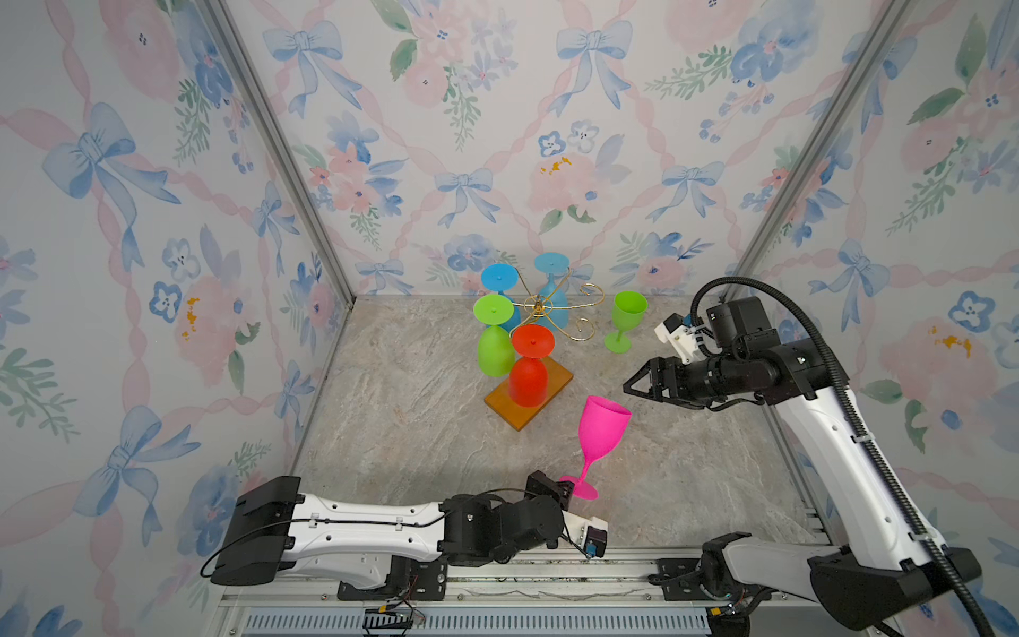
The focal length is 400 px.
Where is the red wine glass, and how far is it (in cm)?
(530, 343), 69.3 cm
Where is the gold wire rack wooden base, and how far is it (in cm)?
(544, 303), 78.3 cm
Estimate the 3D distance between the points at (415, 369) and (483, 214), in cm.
45.2
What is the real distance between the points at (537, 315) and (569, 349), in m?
0.354
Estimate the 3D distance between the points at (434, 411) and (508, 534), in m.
0.525
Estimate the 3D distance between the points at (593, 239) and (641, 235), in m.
0.132
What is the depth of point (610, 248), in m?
1.134
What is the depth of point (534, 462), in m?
0.911
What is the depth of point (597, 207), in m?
1.039
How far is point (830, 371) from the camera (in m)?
0.448
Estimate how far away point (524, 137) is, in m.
0.906
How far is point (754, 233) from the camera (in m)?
1.090
